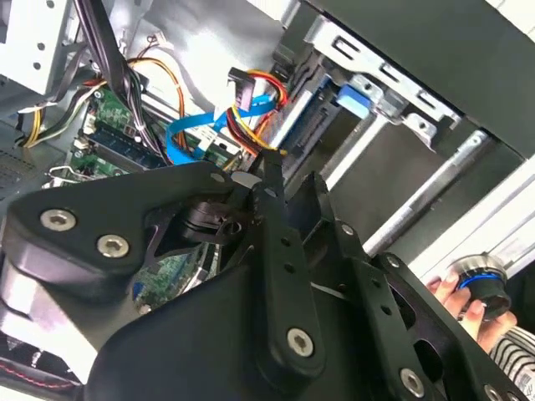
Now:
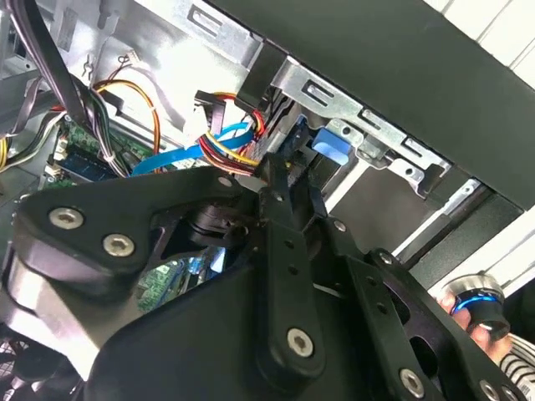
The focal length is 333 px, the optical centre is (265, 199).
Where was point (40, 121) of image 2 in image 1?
[71, 97]
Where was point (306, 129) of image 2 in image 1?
[330, 89]
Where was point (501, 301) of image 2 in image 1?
[504, 280]
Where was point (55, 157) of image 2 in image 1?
[85, 131]
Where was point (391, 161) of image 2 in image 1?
[407, 116]
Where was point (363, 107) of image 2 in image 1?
[384, 61]
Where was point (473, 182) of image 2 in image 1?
[480, 134]
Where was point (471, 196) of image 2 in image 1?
[479, 147]
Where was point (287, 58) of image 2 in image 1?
[320, 16]
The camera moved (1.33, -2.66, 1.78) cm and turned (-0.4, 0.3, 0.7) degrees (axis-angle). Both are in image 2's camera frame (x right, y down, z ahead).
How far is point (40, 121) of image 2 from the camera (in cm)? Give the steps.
Match in image 1: (71, 97)
Lens distortion: small
Without the rotation = (71, 97) rotated by (0.4, -0.3, -0.7) degrees = (67, 97)
Parallax in x = 67 - 40 = 27 px
Pixels from centre = 67 - 265 = -198 px
Depth = (focal length * move right - pixels from centre * move ahead) / parallax = (333 * 1.33 - (-198) * 1.78) / 27 = (442.89 - (-352.44)) / 27 = 795.33 / 27 = 29.5 cm
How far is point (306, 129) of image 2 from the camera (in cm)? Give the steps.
Match in image 1: (330, 89)
Lens distortion: small
Without the rotation = (330, 89) rotated by (0.4, -0.3, -0.7) degrees = (327, 86)
Parallax in y = 86 - 129 = -43 px
Pixels from centre = 86 - 199 = -113 px
Depth = (focal length * move down - pixels from centre * move ahead) / parallax = (333 * (-2.66) - (-113) * 1.78) / (-43) = (-885.78 - (-201.14)) / (-43) = -684.64 / (-43) = 15.9 cm
